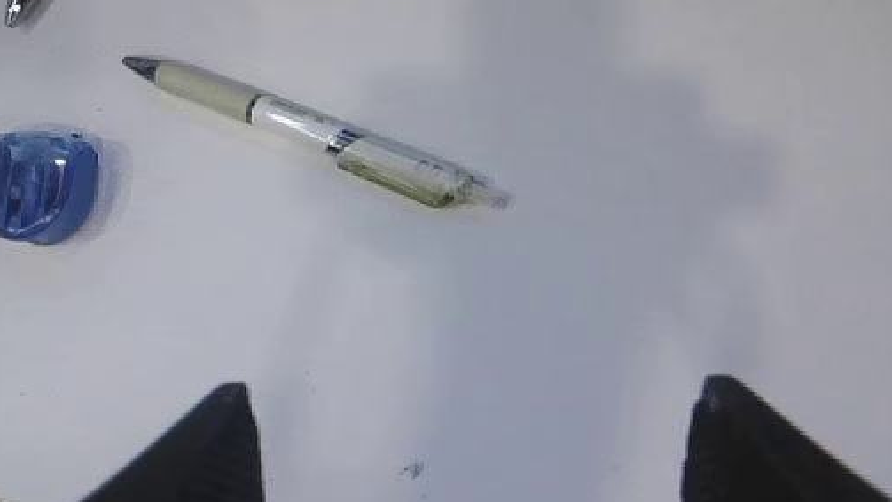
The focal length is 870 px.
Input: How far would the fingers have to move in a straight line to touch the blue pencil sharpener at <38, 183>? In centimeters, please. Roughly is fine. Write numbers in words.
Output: twenty-five centimetres
